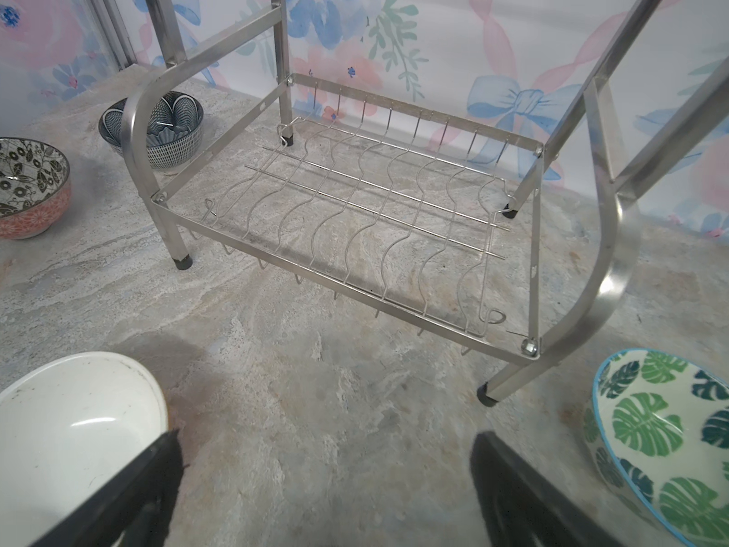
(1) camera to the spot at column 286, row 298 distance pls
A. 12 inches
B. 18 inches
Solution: A
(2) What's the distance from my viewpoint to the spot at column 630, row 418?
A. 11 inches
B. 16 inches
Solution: A
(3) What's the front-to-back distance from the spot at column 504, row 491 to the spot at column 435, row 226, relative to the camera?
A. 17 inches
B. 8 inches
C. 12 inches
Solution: C
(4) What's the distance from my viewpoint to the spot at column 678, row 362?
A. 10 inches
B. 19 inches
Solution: A
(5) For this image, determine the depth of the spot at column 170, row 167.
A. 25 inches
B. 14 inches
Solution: B
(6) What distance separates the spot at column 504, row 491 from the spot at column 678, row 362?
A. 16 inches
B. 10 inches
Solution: B
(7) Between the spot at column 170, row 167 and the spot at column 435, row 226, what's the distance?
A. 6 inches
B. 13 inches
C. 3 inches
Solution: B
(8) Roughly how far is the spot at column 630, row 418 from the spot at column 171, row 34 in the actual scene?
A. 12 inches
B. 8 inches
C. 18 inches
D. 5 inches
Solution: C
